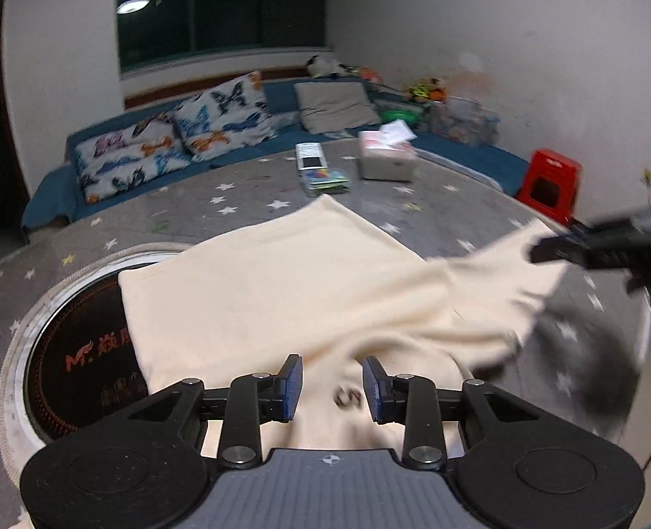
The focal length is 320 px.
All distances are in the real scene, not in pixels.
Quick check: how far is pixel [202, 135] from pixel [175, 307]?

68.1 in

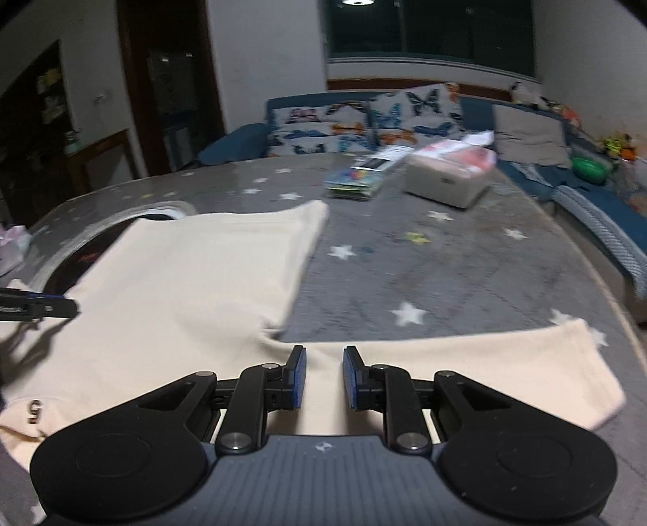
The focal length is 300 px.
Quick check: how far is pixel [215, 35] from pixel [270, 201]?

83.3 in

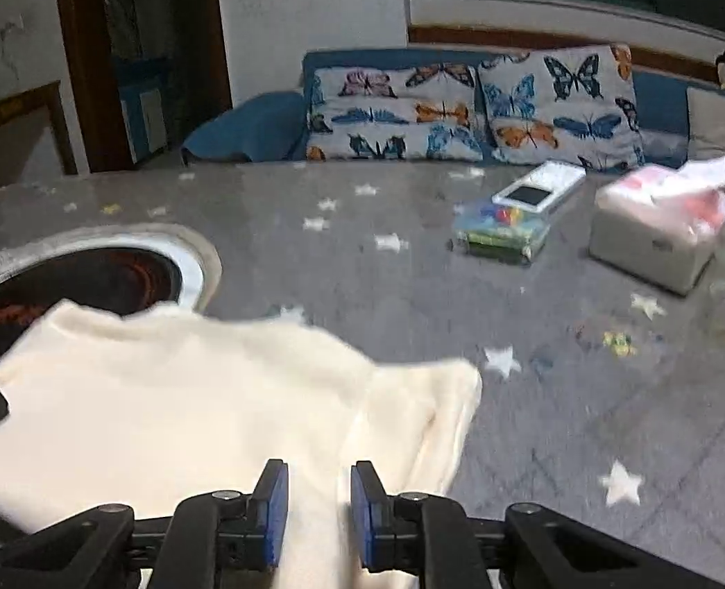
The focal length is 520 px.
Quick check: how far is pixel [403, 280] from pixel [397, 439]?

6.4 in

